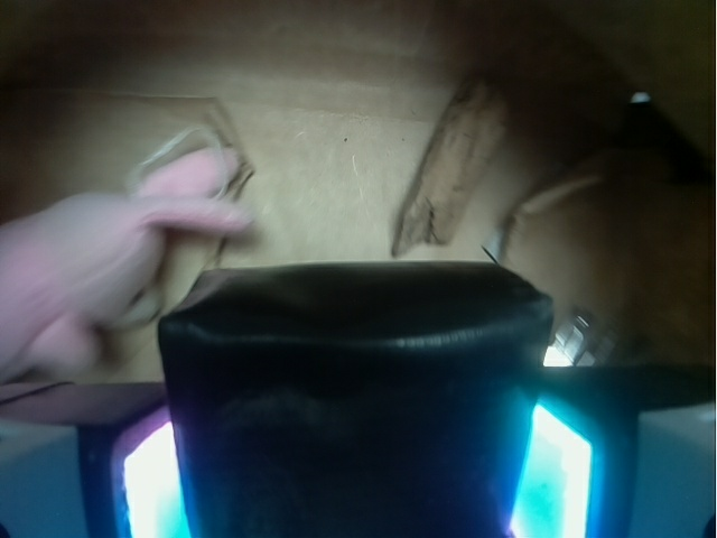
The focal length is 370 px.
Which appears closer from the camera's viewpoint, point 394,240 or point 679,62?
point 679,62

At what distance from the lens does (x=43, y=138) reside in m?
0.11

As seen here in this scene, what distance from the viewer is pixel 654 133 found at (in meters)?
0.12

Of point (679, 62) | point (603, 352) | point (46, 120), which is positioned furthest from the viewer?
point (603, 352)

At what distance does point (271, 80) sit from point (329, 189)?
4.2 centimetres

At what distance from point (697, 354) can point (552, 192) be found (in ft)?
0.27

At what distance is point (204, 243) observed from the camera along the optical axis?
12.6cm

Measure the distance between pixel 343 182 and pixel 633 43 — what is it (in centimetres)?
9.1

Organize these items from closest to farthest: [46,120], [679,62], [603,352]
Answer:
[679,62]
[46,120]
[603,352]

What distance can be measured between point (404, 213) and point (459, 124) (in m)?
0.04

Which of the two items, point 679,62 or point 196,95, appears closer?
point 679,62

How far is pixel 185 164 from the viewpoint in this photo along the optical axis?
121 millimetres

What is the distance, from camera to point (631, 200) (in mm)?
135

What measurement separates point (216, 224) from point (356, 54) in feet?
0.25

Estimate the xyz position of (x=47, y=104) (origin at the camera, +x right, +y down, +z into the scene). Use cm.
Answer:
(-9.8, -5.7, 11.3)

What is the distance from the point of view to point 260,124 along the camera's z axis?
4.88 inches

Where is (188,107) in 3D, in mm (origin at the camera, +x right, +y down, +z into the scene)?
(-51, -56, 120)

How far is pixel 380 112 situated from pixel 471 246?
2.30 inches

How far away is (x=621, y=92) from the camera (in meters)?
0.12

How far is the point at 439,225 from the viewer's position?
0.13 meters

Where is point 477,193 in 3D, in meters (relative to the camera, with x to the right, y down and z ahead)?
(0.051, -0.030, 0.136)

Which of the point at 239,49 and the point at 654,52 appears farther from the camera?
the point at 239,49

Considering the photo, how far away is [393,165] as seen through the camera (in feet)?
0.43
